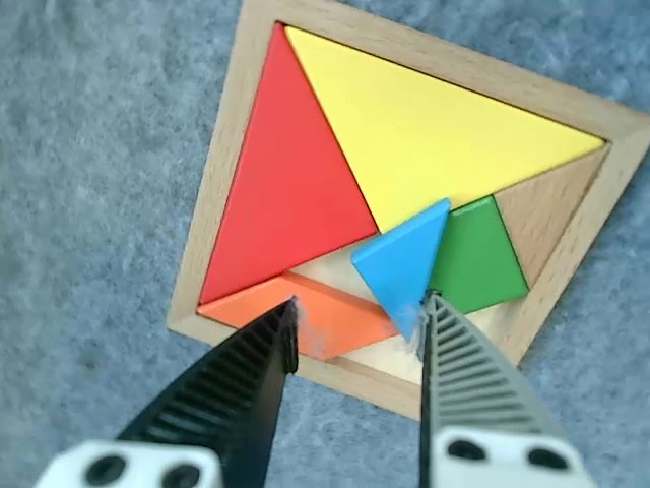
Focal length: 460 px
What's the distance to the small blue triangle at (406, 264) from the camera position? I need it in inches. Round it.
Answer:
5 in or so.
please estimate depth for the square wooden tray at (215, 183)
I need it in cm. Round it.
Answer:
About 14 cm from the camera.
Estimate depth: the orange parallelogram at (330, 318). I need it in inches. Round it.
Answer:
Depth: 6 in.
